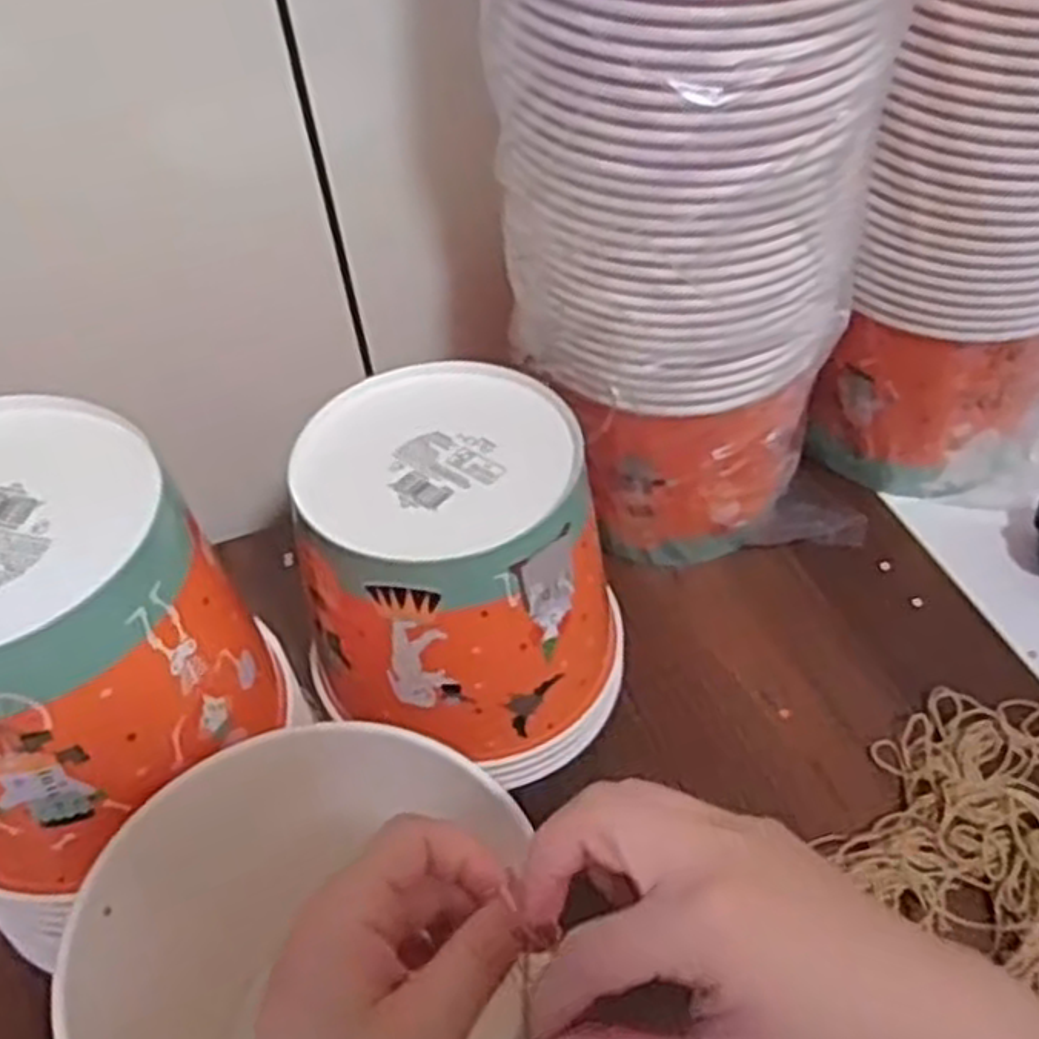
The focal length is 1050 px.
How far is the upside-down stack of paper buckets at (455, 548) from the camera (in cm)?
52.4
